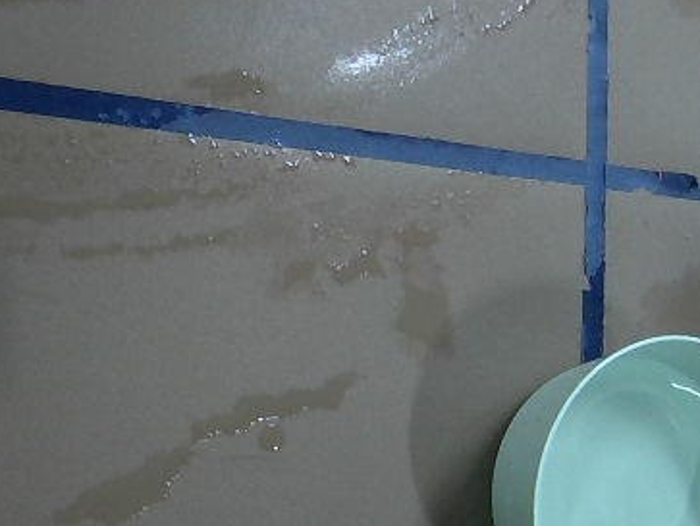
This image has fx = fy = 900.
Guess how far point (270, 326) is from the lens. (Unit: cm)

about 30.5 cm

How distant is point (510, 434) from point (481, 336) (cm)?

about 3.8 cm

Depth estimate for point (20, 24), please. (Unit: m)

about 0.283 m

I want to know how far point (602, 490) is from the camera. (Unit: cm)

about 34.4 cm

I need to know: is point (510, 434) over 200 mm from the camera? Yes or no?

yes

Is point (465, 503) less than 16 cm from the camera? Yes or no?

no

